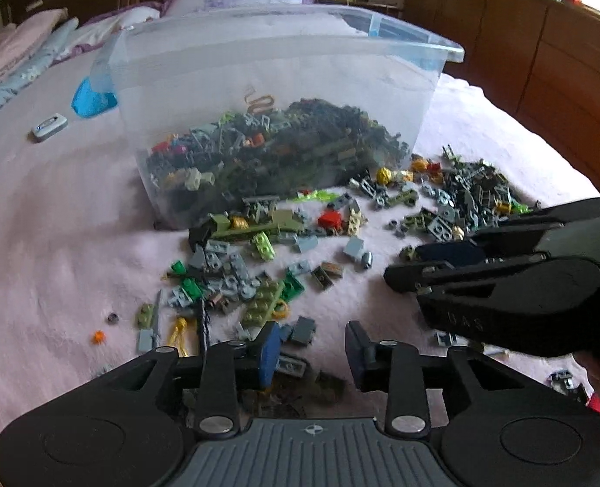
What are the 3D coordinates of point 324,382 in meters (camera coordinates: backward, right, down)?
(-0.161, 0.013, 0.073)

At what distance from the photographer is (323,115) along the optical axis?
0.727ft

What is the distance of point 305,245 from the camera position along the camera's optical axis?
0.728ft

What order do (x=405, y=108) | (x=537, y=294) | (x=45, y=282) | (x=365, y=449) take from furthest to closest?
1. (x=405, y=108)
2. (x=45, y=282)
3. (x=537, y=294)
4. (x=365, y=449)

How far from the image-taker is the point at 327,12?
0.989ft

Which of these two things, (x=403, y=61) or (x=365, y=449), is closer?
(x=365, y=449)

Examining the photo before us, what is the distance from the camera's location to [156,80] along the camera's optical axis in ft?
0.491

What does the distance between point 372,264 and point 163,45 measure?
0.284 m

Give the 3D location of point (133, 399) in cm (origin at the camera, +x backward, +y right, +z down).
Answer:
(-6.2, -3.9, 3.6)

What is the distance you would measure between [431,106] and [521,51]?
107.6 centimetres

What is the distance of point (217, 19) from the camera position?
0.270 meters

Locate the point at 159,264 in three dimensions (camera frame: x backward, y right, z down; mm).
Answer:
(-213, -98, 14)

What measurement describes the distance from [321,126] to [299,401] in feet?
0.605

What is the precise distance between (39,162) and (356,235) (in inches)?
16.32

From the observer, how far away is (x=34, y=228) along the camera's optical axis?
23.7 centimetres

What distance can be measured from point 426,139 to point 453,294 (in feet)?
0.930

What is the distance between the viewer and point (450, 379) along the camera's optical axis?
8.1 centimetres

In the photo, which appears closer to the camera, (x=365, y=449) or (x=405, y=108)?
(x=365, y=449)

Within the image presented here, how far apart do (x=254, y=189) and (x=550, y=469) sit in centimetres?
24.2

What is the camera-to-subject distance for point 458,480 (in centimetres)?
4.0

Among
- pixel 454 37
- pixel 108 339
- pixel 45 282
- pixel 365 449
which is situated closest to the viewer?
pixel 365 449

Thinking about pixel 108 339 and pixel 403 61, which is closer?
pixel 108 339

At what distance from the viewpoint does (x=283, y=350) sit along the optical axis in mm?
176
